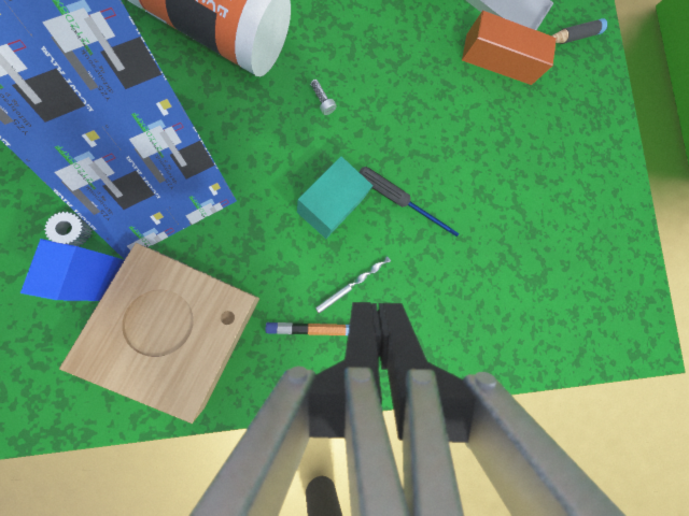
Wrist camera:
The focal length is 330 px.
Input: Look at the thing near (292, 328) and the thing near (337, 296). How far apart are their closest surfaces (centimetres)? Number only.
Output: 0.9
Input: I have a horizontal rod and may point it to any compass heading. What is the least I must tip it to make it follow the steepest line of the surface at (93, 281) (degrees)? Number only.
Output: 90
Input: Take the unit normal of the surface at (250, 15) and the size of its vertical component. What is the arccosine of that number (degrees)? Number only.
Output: 27
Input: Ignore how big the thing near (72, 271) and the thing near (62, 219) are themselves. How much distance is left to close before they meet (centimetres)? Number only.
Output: 1.6
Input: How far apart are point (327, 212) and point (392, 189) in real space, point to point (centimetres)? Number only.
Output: 7.5
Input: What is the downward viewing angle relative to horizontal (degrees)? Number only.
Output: 77
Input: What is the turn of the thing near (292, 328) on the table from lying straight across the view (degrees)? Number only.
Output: 2
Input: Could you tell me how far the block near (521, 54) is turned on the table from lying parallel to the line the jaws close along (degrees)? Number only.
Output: 11
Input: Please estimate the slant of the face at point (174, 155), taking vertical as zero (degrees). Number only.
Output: 43
